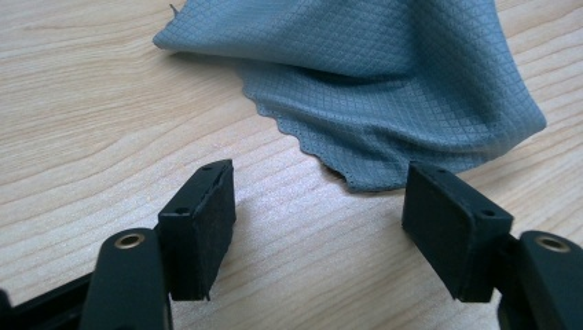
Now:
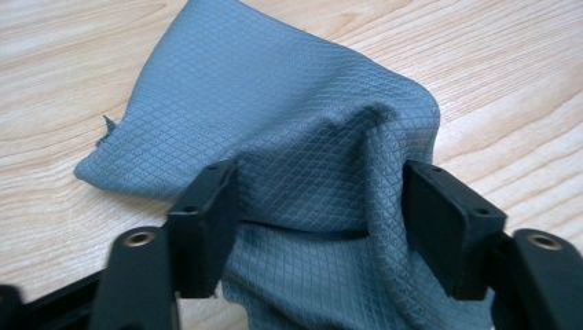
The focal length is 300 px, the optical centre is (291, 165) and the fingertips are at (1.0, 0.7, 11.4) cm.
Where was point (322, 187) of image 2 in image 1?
[368, 31]
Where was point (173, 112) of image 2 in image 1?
out of view
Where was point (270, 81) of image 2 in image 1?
out of view
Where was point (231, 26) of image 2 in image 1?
out of view
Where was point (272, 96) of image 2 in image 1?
out of view
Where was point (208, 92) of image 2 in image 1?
out of view
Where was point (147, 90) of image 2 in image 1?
out of view
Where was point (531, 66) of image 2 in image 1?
out of view
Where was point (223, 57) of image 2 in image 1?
out of view
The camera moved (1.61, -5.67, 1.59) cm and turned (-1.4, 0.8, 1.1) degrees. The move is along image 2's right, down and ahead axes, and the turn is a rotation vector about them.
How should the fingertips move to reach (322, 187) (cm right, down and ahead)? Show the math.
In image 1: (368, 31)
Lens distortion: small
Without the rotation = (368, 31) rotated by (1.4, -0.8, -1.1) degrees = (362, 21)
Shift in y = 21 - 187 = -166 px
Pixels from centre = 21 - 165 = -144 px
Depth = (focal length * move down - pixels from centre * move ahead) / shift = (300 * (-5.67) - (-144) * 1.59) / (-166) = (-1701 - (-228.96)) / (-166) = -1472.04 / (-166) = 8.9 cm
Right of the camera = (x - centre x) * depth / focal length = (322 - 291) * 8.9 / 300 = 0.9 cm
Down from the camera = (y - centre y) * depth / focal length = (187 - 165) * 8.9 / 300 = 0.7 cm
Offset = (right, down, depth) - fingertips = (0.9, 0.7, 8.9) - (1.0, 0.7, 11.4) = (-0.1, 0.0, -2.5) cm
Between the fingers? yes
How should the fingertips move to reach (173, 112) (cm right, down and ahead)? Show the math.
In image 1: out of view, so can't triangulate
Depth ≈ 11.8 cm
Right of the camera = (x - centre x) * depth / focal length = (173 - 291) * 11.8 / 300 = -4.6 cm
Down from the camera = (y - centre y) * depth / focal length = (112 - 165) * 11.8 / 300 = -2.1 cm
Offset = (right, down, depth) - fingertips = (-4.6, -2.1, 11.8) - (1.0, 0.7, 11.4) = (-5.6, -2.8, 0.4) cm
Between the fingers? no
